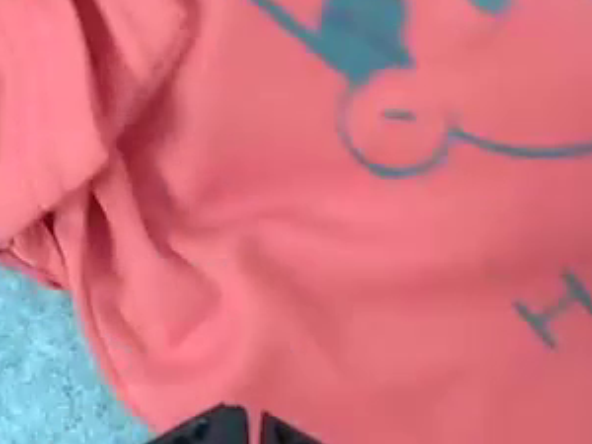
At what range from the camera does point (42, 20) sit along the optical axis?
0.653ft

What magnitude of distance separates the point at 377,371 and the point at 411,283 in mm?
25

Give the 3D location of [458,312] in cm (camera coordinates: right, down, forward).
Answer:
(4.1, 2.3, 21.9)

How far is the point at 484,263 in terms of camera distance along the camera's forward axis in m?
0.216

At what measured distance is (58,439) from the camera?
228mm

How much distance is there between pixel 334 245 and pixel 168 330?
1.78 inches

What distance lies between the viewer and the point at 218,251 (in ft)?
0.693

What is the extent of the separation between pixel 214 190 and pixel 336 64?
0.041 metres

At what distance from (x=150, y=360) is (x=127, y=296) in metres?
0.017

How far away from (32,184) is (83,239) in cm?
1.7

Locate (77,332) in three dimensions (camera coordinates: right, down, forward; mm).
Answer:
(-54, 28, 221)

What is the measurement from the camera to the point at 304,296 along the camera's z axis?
215mm

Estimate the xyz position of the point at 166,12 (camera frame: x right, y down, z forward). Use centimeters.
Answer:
(-2.8, -4.5, 19.9)

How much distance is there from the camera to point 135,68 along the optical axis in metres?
0.201

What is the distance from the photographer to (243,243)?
212mm

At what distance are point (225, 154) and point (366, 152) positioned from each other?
0.033m

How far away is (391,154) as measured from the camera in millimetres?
211

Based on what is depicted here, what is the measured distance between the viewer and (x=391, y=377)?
0.729ft
